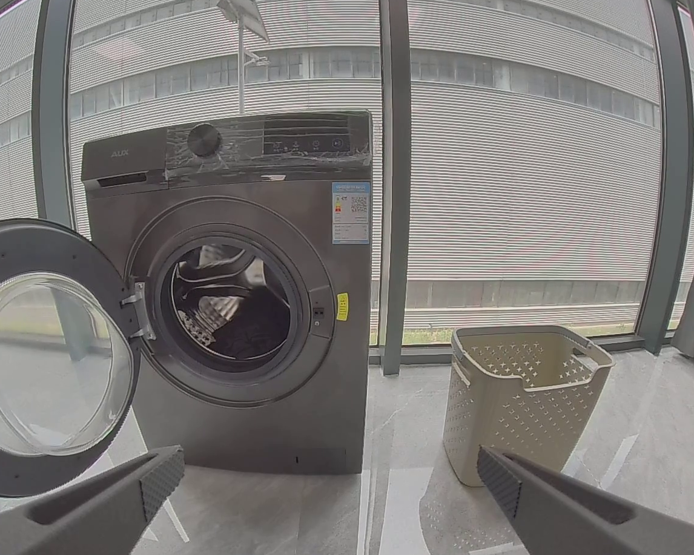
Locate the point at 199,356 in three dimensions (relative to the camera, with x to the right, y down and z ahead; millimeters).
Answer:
(-331, 177, 650)

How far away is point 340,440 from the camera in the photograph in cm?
68.5

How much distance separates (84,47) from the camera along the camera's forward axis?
0.949m

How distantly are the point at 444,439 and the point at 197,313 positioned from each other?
2.440 ft

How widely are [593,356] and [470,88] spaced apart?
39.08 inches

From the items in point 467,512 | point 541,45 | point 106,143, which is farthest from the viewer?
point 541,45

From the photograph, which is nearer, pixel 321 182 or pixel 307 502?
pixel 321 182

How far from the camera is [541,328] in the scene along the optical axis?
0.829 meters

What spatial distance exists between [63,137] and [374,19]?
142.3cm

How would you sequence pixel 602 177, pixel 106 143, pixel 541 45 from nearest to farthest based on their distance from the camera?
1. pixel 106 143
2. pixel 541 45
3. pixel 602 177

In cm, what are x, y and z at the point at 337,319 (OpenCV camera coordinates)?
(-1.8, 8.0, 60.2)

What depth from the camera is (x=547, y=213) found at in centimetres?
120.5

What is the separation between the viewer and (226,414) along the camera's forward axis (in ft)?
2.153

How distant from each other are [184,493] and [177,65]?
4.876ft

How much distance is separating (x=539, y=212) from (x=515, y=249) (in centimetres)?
18.6

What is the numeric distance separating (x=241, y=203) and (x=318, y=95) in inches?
30.76

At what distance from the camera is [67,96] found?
99.5 centimetres

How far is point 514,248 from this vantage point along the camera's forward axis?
1.240 m

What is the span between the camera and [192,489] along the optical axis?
2.097 feet

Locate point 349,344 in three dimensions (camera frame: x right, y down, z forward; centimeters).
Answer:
(0.6, 13.2, 61.6)

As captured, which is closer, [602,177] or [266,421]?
[266,421]

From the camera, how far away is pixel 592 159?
114.8cm

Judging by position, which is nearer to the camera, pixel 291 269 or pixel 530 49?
pixel 291 269
